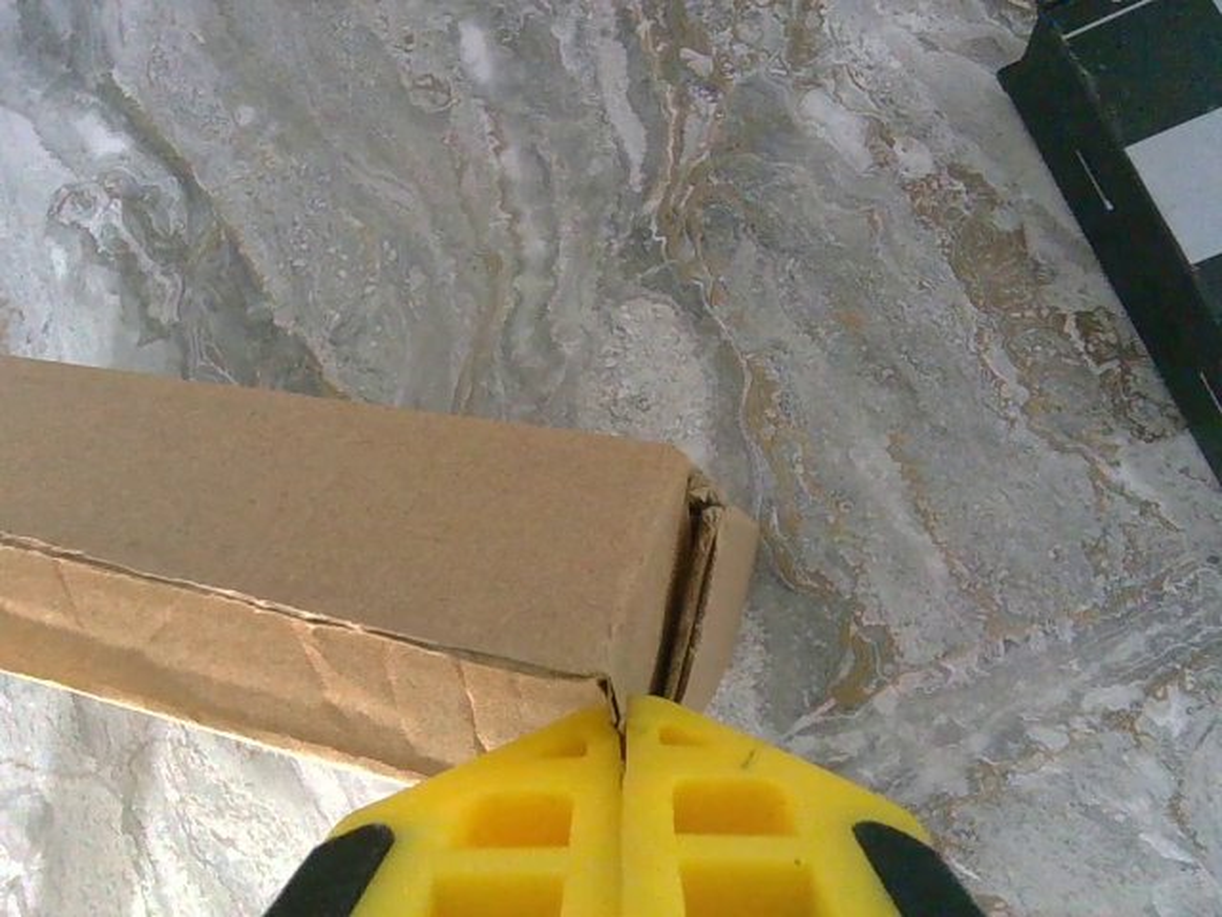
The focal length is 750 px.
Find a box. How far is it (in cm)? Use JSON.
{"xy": [384, 591], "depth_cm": 9.2}
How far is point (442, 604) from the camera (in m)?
0.090
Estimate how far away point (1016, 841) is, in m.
0.232
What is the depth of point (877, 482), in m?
0.258
